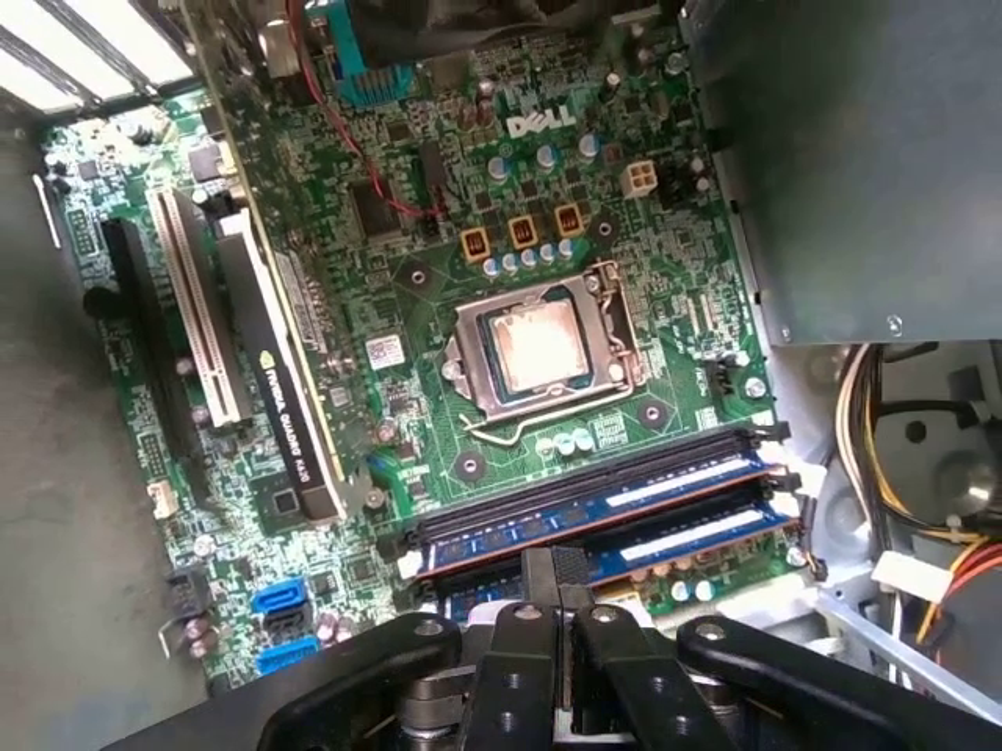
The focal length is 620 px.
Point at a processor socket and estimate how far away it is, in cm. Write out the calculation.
Location: (537, 348)
Edges: (447, 380), (631, 323)
Apparent size = √((631 - 447)² + (380 - 323)²) = 193 px
Actual size ≈ 7.5 cm
Distance from the camera = focal length · actual size / apparent size = 620 · 7.5 / 193 = 24.1 cm
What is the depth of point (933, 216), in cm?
15.9
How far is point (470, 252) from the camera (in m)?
0.23
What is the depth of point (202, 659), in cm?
23.5
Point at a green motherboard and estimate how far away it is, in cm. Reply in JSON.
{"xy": [537, 212], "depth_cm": 24.0}
